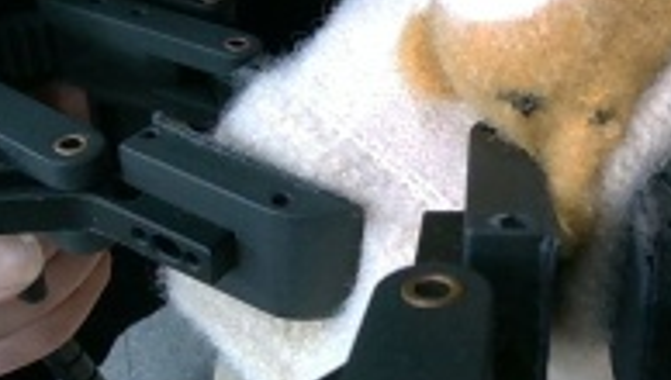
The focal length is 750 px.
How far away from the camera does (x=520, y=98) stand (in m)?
0.091

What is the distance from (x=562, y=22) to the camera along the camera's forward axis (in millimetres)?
85

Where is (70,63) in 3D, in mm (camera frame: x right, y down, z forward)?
(-57, -29, 180)

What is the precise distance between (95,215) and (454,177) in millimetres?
59

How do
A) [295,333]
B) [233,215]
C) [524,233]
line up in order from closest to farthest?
[524,233] < [233,215] < [295,333]

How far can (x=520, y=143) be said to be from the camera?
0.095m

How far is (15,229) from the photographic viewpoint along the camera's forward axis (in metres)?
0.131

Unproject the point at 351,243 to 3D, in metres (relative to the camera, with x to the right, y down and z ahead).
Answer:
(0.003, 0.009, 0.135)

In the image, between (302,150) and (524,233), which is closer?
(524,233)

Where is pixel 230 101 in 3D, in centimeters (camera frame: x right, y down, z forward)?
(-2.2, -1.9, 16.8)

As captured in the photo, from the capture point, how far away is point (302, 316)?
0.136m

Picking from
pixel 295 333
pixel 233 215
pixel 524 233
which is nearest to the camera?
pixel 524 233

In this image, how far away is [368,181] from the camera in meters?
0.136

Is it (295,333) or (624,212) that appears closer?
(624,212)

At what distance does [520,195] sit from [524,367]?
1.9 centimetres

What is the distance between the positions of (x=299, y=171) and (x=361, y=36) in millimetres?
27

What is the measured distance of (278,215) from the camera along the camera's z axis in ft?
0.400

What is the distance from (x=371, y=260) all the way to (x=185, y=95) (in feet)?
0.207

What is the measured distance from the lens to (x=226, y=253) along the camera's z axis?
5.11 inches

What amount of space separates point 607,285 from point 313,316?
0.061 meters

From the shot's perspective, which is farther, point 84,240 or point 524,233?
point 84,240

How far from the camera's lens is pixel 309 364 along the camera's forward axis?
148 millimetres

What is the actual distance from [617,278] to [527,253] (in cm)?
2.2
